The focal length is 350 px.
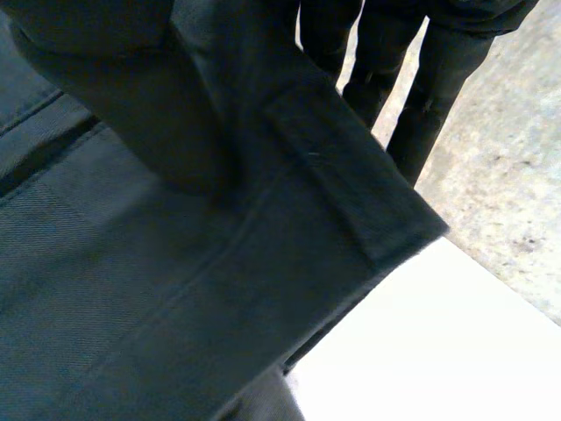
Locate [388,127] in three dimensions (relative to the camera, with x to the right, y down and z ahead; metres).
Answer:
(0.211, -0.151, 0.653)

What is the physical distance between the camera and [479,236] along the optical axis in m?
0.558

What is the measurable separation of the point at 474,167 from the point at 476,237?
0.370ft

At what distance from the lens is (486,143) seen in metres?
0.540

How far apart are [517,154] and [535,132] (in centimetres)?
3.7

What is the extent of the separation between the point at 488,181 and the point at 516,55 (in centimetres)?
18.7

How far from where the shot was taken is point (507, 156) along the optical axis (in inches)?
20.56

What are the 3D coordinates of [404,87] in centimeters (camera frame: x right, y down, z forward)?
(23.0, -21.8, 62.2)

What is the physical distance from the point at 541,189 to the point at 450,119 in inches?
6.70

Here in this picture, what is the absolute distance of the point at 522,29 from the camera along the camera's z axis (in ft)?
1.630

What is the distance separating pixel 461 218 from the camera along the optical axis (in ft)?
1.883

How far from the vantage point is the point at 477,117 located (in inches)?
21.47

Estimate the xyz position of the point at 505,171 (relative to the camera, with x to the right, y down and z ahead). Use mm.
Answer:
(349, -55, 525)

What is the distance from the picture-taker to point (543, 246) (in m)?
0.500

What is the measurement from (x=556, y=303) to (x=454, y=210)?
190 millimetres

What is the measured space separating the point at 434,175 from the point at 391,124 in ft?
0.420

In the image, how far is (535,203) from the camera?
1.648 ft

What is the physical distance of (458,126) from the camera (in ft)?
1.859
